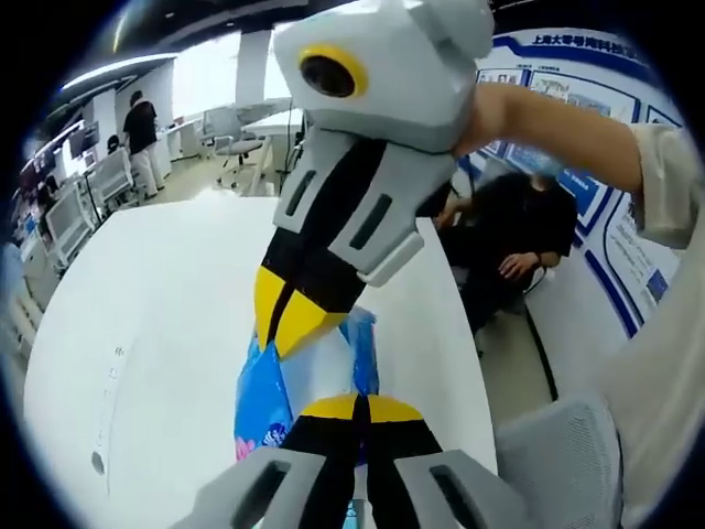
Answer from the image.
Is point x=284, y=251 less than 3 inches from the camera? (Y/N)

N

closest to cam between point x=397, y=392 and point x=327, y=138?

point x=327, y=138

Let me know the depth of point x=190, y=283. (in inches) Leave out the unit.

13.1

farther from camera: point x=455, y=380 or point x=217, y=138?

point x=217, y=138

